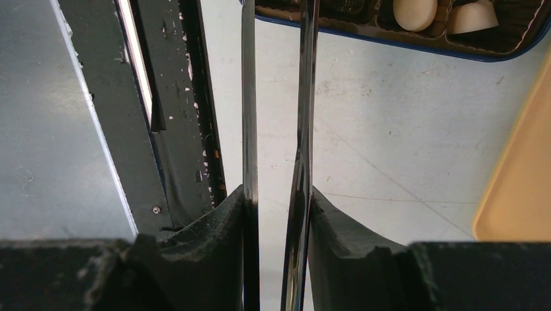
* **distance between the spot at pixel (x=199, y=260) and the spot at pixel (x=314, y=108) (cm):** 21.4
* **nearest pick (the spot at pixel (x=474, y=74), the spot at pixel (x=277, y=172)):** spot at pixel (x=474, y=74)
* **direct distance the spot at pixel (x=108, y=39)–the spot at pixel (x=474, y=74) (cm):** 32.0
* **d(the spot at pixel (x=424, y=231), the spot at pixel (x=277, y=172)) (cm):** 16.9
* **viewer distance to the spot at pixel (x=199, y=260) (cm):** 6.1
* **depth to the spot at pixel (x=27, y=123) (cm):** 33.7
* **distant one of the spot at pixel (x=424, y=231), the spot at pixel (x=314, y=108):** spot at pixel (x=424, y=231)
